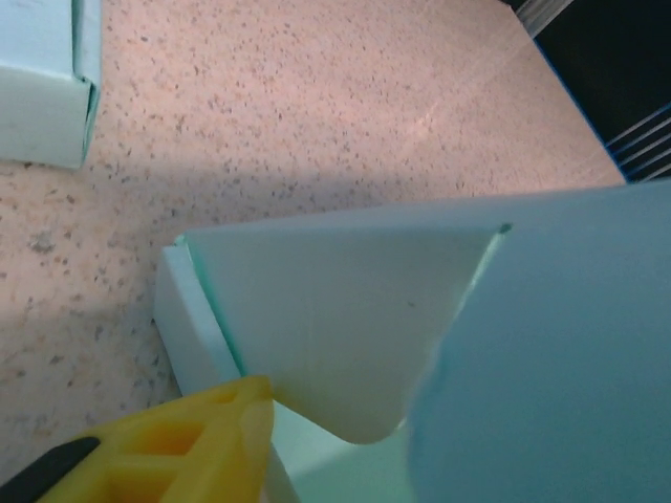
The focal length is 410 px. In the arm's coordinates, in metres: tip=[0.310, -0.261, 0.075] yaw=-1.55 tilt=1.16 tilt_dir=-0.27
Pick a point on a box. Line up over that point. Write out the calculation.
Box: pixel (49, 39)
Spot straight below the gripper: (236, 441)
Offset right in the picture: about -0.092 m
Offset up in the picture: about 0.100 m
Picture right, in the arm's axes = (cos(yaw), sin(yaw)) = (cos(-1.55), sin(-1.55)) = (0.021, -1.000)
Picture up, in the arm's axes = (-sin(yaw), cos(yaw)) = (1.000, 0.021)
Move = offset right * picture right + offset up * picture up = -0.092 * (0.021, -1.000) + 0.100 * (1.000, 0.021) = (0.098, 0.094) m
Goal = tip + move = (0.310, -0.261) + (0.098, 0.094) = (0.408, -0.167) m
Distance to move = sqrt(0.098^2 + 0.094^2) = 0.136 m
Already lined up (within 0.02 m)? 0.136 >= 0.02, so no
